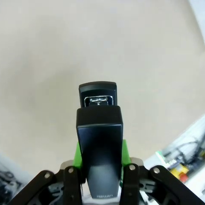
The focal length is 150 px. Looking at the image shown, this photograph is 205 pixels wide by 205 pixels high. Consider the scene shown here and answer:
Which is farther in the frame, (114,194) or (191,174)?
(191,174)

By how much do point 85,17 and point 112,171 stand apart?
199mm

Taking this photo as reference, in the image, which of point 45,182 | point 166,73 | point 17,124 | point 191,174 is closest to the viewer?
point 45,182

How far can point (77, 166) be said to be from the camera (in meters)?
0.104

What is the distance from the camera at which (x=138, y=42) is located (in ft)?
0.775

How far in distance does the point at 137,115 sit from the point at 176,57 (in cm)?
13.9

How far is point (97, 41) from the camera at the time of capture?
219mm

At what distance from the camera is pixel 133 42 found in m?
0.235

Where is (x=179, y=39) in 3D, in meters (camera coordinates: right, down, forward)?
(0.147, -0.119, 0.251)

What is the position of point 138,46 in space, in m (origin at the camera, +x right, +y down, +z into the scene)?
(0.060, -0.092, 0.239)

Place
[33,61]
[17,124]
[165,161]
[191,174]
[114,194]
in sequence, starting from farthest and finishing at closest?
[191,174] → [165,161] → [17,124] → [33,61] → [114,194]

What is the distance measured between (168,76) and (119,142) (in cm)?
23.3

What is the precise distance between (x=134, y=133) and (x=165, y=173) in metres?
0.229

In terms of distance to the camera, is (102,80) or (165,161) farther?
(165,161)

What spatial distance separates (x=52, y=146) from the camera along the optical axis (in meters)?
0.284

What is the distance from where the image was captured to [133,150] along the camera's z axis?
1.135 ft

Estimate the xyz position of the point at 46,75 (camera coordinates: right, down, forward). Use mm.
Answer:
(-85, -41, 222)

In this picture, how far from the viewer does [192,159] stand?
728 mm

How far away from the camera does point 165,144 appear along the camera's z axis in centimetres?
37.3

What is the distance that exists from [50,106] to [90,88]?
14.9 cm

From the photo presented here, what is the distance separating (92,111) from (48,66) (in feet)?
0.509

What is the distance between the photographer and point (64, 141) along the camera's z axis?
0.937 feet

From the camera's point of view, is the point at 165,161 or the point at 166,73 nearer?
the point at 166,73
